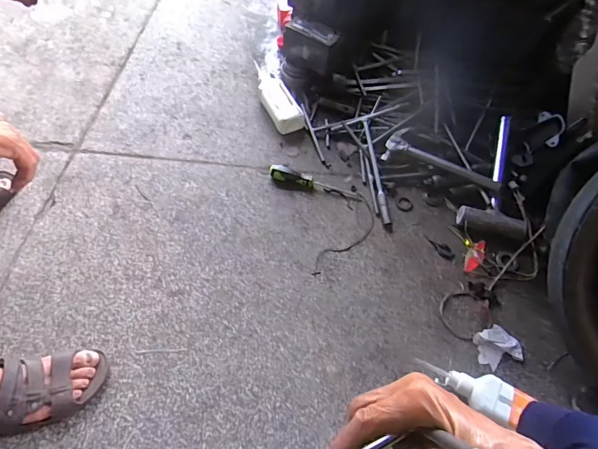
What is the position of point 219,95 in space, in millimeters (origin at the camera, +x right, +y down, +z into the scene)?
(-230, -376, 1202)

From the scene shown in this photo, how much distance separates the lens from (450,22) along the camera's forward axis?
1195 mm

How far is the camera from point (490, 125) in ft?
3.68

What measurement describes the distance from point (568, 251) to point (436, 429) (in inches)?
23.49

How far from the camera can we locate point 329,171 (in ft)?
3.54

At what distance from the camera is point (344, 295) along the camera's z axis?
87.3 cm

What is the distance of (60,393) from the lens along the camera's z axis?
2.276ft

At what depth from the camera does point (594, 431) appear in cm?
35.0

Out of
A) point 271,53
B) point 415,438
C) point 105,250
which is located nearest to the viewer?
point 415,438

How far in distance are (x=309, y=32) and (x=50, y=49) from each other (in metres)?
0.80

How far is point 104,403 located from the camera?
0.73 metres

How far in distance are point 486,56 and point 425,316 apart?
0.76 metres

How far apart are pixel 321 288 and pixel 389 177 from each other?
0.39 metres

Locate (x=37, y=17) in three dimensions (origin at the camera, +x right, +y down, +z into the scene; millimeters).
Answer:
(-855, -678, 1349)

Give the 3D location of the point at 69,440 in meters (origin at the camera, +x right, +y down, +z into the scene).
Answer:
(-0.389, 0.365, 0.696)

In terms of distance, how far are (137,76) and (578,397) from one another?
1346mm

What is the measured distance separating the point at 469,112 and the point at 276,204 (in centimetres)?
62.5

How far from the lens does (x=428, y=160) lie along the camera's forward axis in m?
1.06

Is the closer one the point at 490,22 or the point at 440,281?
the point at 440,281

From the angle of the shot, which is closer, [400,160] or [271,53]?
[400,160]

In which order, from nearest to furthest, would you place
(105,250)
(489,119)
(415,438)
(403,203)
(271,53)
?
(415,438)
(105,250)
(403,203)
(489,119)
(271,53)

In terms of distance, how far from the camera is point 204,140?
1099 millimetres

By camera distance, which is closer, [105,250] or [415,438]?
[415,438]
